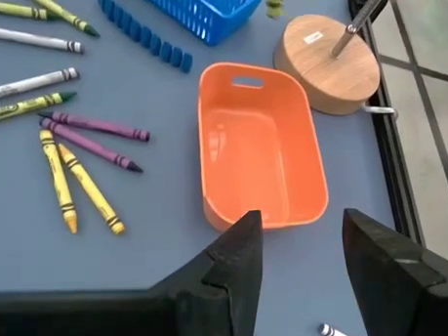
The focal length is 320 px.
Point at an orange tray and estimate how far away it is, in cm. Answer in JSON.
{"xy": [263, 170], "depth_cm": 32.7}
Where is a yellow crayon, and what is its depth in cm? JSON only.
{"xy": [73, 165], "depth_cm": 25.9}
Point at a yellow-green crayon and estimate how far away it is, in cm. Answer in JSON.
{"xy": [2, 112], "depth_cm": 25.5}
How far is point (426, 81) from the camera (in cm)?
204.8
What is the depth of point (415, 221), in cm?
35.8
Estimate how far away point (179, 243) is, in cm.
27.0
